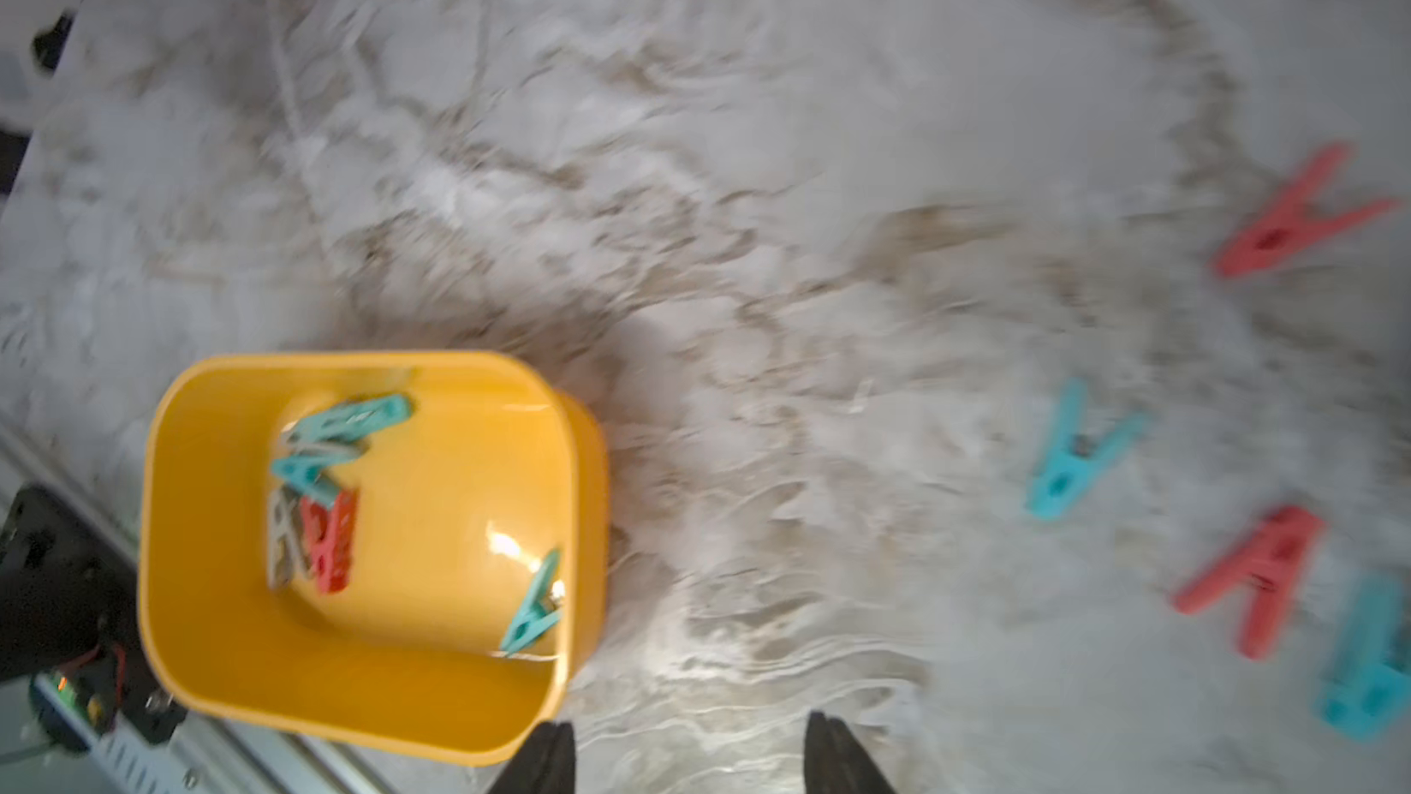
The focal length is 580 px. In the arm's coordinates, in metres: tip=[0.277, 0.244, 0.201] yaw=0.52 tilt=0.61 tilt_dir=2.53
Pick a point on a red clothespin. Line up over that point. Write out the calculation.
Red clothespin: at (1271, 558)
Going straight down, the gripper lands at: (805, 570)
Offset right in the image ≈ 0.175 m
Offset up in the image ≈ 0.014 m
Image right, in the arm's axes = (cos(yaw), sin(yaw)) = (cos(0.52), sin(0.52)) = (0.868, 0.497)
Image up, in the arm's axes = (-sin(yaw), cos(yaw)) = (-0.497, 0.868)
Move = offset right × image right + offset up × image up = 0.175 × (0.868, 0.497) + 0.014 × (-0.497, 0.868) = (0.145, 0.099) m
Goal = tip + move = (0.277, 0.244) + (0.145, 0.099) = (0.422, 0.343) m
Distance to move = √(0.145² + 0.099²) = 0.176 m
Lined up before moving (within 0.02 m)? 0.176 ≥ 0.02, so no
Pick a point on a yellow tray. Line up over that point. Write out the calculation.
Yellow tray: at (375, 665)
Going straight down, the gripper lands at: (805, 570)
Offset right in the image ≈ -0.227 m
Offset up in the image ≈ -0.057 m
Image right, in the arm's axes = (cos(yaw), sin(yaw)) = (cos(0.52), sin(0.52)) = (0.868, 0.497)
Image up, in the arm's axes = (-sin(yaw), cos(yaw)) = (-0.497, 0.868)
Move = offset right × image right + offset up × image up = -0.227 × (0.868, 0.497) + (-0.057) × (-0.497, 0.868) = (-0.169, -0.162) m
Goal = tip + move = (0.277, 0.244) + (-0.169, -0.162) = (0.108, 0.082) m
Distance to move = √((-0.169)² + (-0.162)²) = 0.234 m
Lined up before moving (within 0.02 m)? 0.234 ≥ 0.02, so no
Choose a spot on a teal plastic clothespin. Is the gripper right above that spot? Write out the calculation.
Teal plastic clothespin: at (1363, 662)
Going straight down, the gripper lands at: (805, 570)
Offset right in the image ≈ 0.202 m
Offset up in the image ≈ -0.020 m
Image right, in the arm's axes = (cos(yaw), sin(yaw)) = (cos(0.52), sin(0.52)) = (0.868, 0.497)
Image up, in the arm's axes = (-sin(yaw), cos(yaw)) = (-0.497, 0.868)
Move = offset right × image right + offset up × image up = 0.202 × (0.868, 0.497) + (-0.020) × (-0.497, 0.868) = (0.185, 0.083) m
Goal = tip + move = (0.277, 0.244) + (0.185, 0.083) = (0.462, 0.327) m
Distance to move = √(0.185² + 0.083²) = 0.203 m
Lined up (within 0.02 m)? 0.203 ≥ 0.02, so no
